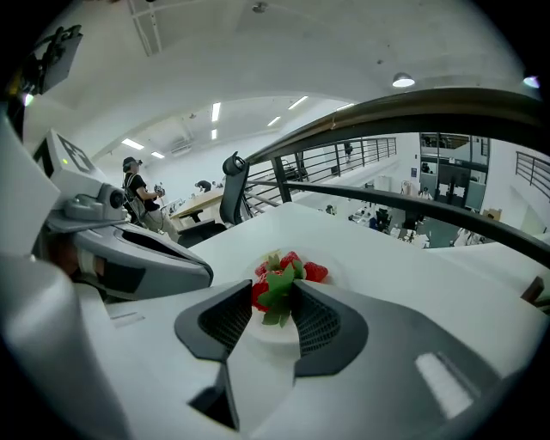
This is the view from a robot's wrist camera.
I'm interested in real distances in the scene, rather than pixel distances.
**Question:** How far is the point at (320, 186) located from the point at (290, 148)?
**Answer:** about 20.2 cm

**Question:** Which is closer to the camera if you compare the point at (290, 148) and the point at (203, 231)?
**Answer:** the point at (290, 148)

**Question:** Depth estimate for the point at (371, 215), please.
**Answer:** about 448.3 cm

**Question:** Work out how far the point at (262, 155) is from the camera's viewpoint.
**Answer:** about 75.5 cm

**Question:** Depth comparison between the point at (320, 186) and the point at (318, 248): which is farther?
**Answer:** the point at (320, 186)

